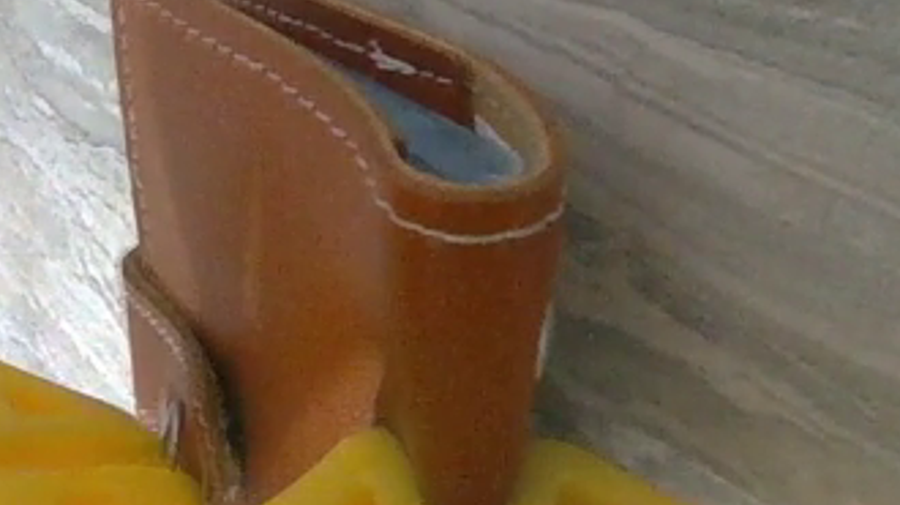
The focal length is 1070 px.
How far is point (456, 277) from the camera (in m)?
0.071
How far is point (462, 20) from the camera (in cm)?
10.6
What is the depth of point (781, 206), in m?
0.088
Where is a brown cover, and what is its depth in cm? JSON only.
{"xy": [323, 293], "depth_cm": 9.0}
